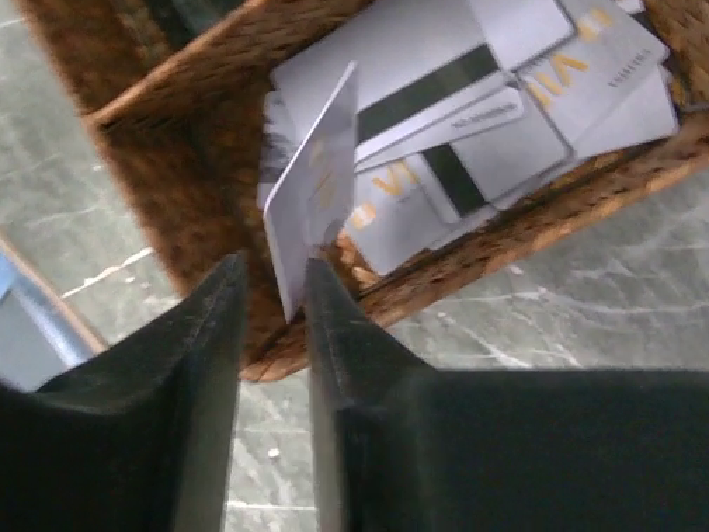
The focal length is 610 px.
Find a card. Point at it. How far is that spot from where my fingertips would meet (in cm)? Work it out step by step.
Where the fingertips would meet: at (273, 269), depth ≈ 14.9 cm
Card: at (581, 79), depth ≈ 23.3 cm
Forward = object depth - fingertip depth = 23.3 - 14.9 = 8.4 cm
Right of the fingertips ≈ 11.5 cm
Down from the fingertips ≈ -6.2 cm
Straight-line distance = sqrt(forward^2 + right^2 + down^2) = sqrt(8.4^2 + 11.5^2 + (-6.2)^2) = 15.5 cm
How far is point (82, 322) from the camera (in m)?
0.32
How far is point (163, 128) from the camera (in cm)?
26.8
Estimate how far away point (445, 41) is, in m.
0.24
